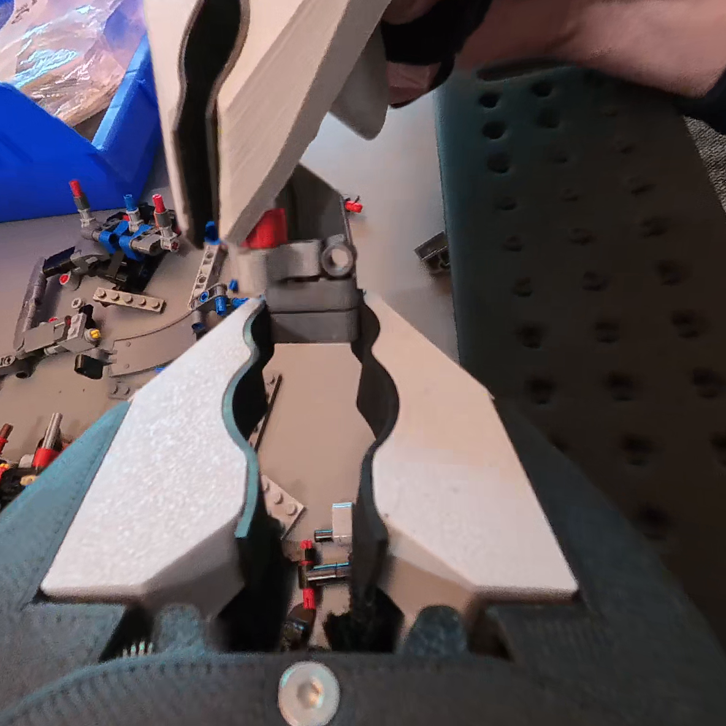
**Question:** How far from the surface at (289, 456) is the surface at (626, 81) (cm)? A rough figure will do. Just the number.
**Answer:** 22

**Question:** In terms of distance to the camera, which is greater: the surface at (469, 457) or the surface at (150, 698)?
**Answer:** surface at (469, 457)

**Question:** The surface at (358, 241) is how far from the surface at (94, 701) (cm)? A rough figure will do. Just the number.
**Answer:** 23

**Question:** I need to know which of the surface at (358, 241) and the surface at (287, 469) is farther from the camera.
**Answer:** surface at (358, 241)

